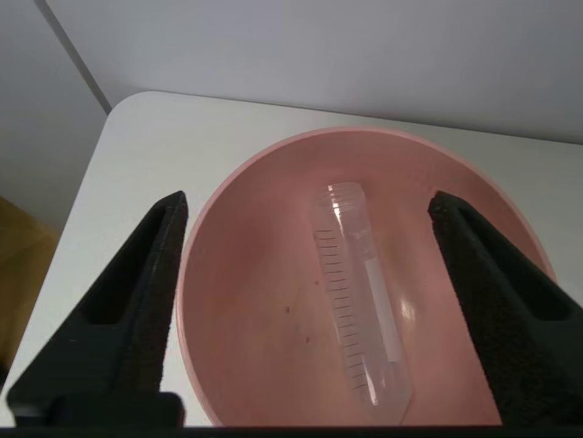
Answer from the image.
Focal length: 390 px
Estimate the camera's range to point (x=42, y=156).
About 45.1 centimeters from the camera.
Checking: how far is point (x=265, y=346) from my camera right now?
Roughly 20.3 centimeters.
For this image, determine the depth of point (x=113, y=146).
About 26.3 centimeters from the camera.
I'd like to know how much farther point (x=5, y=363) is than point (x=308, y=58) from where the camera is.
Close to 67.0 centimeters.
